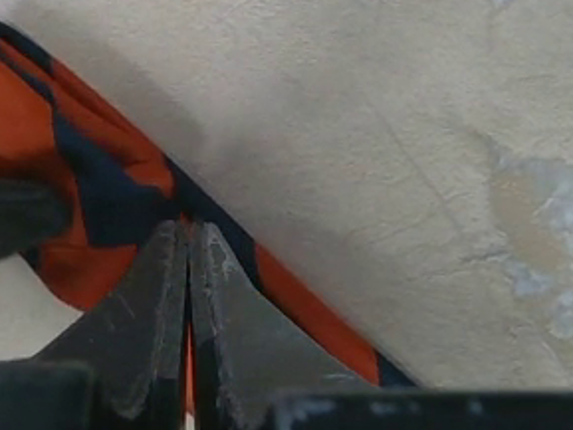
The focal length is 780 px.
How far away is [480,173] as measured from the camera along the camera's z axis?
15.6 centimetres

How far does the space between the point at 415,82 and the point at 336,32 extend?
0.02 m

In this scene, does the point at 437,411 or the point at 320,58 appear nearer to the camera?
the point at 437,411

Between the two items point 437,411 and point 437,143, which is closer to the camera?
point 437,411

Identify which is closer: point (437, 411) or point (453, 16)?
point (437, 411)

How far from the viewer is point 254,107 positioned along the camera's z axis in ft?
0.54

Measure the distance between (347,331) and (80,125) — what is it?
0.239ft

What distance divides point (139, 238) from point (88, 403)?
130 mm

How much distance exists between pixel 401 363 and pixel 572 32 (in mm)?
77

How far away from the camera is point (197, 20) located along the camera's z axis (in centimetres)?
16.1

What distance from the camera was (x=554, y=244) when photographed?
15.7cm

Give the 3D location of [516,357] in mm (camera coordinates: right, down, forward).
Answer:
(46, 29, 167)

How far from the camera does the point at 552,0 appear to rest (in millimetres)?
142

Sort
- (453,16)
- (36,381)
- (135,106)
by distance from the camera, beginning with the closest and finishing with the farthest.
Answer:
(36,381) → (453,16) → (135,106)

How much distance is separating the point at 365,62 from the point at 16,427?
0.13 m

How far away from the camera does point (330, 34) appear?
15.5cm

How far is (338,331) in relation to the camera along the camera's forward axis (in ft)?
0.57

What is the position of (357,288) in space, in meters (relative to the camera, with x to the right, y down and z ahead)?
(0.015, 0.015, 0.172)

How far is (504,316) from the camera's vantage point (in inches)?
6.50

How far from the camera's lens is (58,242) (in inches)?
6.23

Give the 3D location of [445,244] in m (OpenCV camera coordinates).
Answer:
(0.032, 0.006, 0.163)

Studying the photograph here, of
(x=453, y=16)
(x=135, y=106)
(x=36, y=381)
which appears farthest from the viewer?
(x=135, y=106)
